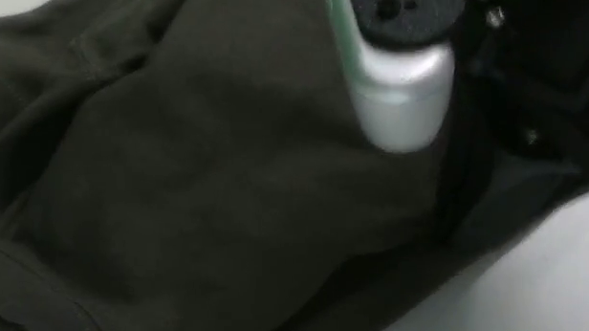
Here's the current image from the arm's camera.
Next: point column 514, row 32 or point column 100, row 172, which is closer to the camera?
Point column 514, row 32.

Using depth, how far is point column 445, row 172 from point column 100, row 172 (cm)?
13.0 centimeters.

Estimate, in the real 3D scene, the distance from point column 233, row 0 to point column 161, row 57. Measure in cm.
4.4 centimeters.

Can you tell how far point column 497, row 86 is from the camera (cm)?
27.3 centimeters.

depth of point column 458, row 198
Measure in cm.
33.1 centimeters.

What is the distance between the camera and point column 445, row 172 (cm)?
33.0 centimeters.

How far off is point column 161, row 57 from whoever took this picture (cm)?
34.6 centimeters.

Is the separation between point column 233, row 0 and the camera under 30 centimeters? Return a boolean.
False

